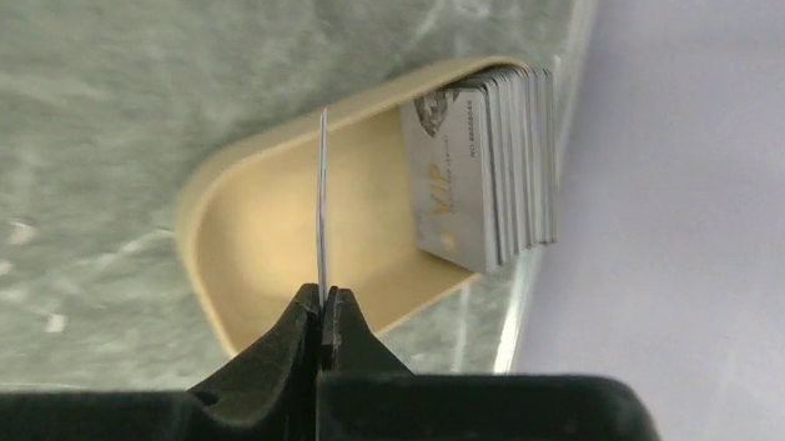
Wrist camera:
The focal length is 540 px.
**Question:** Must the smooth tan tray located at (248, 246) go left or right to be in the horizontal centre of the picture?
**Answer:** right

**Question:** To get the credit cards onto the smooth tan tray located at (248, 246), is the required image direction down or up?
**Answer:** down

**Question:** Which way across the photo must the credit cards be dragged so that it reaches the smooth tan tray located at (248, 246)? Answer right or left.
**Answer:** left

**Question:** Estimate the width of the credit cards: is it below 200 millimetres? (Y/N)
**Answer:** Y

